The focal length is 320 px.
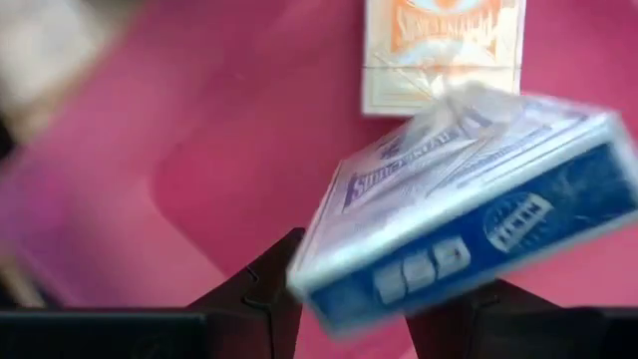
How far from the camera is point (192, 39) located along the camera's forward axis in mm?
163

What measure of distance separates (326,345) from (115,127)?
6.49 inches

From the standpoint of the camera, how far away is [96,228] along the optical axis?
7.06 inches

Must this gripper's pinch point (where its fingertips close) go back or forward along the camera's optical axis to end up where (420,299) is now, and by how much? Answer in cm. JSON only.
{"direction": "back", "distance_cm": 5.2}

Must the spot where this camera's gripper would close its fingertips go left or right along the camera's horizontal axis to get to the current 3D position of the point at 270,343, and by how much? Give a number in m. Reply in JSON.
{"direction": "left", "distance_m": 0.020}

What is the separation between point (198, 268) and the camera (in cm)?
17.7

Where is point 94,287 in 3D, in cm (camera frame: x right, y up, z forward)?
(-13.2, -6.1, 18.5)

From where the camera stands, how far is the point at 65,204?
18.0cm

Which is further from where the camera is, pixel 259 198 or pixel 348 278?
pixel 259 198

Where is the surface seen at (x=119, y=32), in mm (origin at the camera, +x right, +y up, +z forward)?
(-107, 79, 168)

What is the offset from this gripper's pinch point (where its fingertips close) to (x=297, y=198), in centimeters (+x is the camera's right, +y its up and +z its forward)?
(-2.3, 1.1, 6.0)

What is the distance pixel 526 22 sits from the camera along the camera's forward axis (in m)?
0.152

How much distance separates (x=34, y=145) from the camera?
0.586 feet

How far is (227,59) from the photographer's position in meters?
0.162

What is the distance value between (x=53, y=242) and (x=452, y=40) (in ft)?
0.771

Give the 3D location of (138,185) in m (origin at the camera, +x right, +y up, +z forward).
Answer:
(-0.099, -0.002, 0.173)

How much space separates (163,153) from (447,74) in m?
0.145

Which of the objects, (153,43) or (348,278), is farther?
(153,43)

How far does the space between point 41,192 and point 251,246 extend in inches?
4.91

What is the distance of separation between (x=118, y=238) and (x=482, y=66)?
20.3 centimetres

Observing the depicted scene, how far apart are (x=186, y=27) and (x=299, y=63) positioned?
0.061 m

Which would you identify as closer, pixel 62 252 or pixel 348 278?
pixel 348 278

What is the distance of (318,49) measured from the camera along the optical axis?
0.526ft

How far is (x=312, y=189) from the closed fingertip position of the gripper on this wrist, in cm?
6.3

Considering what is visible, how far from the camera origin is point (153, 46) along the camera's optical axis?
166 millimetres
